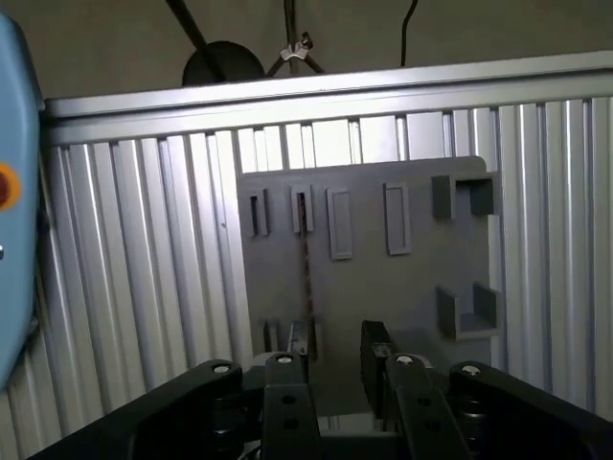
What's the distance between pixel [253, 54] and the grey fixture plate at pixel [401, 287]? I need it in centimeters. ~95.0 centimeters
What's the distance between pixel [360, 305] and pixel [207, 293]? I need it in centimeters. ~13.1 centimeters
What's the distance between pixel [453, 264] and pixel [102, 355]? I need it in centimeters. ~31.3 centimeters
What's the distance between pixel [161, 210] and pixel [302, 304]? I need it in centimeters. ~14.2 centimeters
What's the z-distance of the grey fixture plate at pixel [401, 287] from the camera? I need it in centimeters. ~32.0 centimeters
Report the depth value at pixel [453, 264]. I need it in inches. ~12.6 inches
